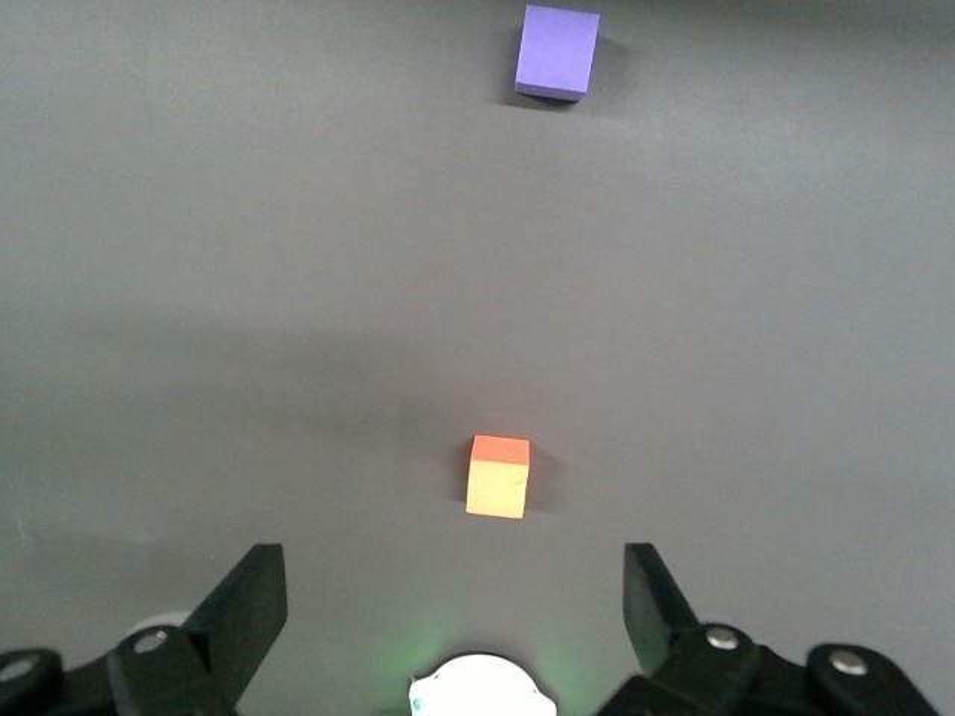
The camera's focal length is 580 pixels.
Determine the physical width of the orange block seen at 499,473.
=> I'd say 6.1 cm.
depth of the purple block seen at 558,51
=> I'd estimate 47.9 cm.
